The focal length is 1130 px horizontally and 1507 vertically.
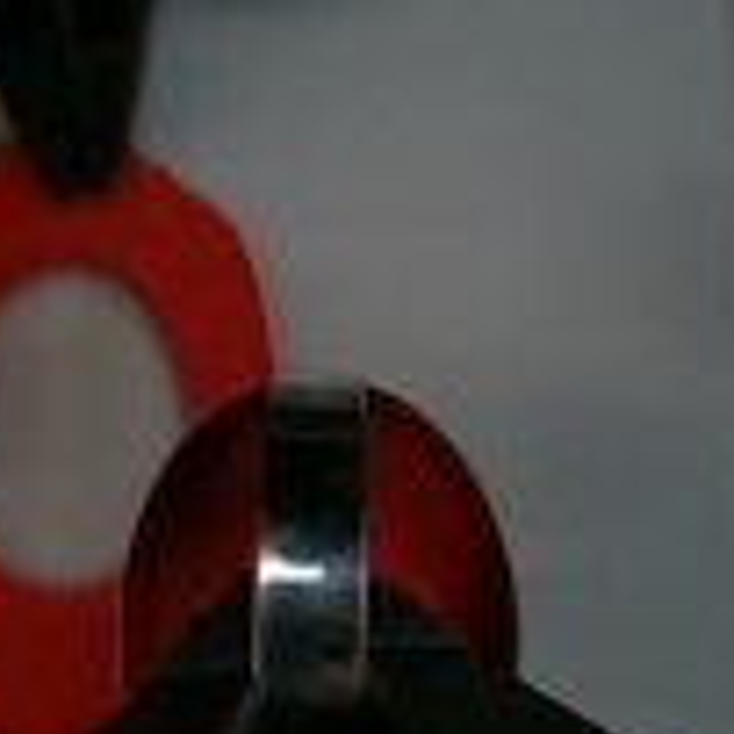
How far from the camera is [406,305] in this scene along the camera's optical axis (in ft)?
0.935

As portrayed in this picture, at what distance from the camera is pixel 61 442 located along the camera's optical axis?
0.906ft

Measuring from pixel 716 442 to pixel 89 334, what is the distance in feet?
0.516

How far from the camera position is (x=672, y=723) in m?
0.277

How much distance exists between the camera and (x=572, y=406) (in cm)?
28.6

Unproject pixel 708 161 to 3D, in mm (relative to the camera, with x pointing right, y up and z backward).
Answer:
(86, 38, -302)

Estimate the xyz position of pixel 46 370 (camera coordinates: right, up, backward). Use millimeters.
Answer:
(-81, -1, -279)

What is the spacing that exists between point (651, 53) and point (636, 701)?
12.4 cm

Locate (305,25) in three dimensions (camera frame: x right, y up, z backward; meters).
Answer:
(-0.016, 0.066, -0.297)

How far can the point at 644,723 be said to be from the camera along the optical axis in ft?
0.906

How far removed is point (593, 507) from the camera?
0.283m

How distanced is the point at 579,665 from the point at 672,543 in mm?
33

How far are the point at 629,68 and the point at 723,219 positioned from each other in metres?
0.037

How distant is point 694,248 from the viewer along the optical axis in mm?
298

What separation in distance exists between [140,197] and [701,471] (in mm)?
148

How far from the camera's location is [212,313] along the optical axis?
279 mm

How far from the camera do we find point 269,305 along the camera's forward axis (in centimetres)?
28.3
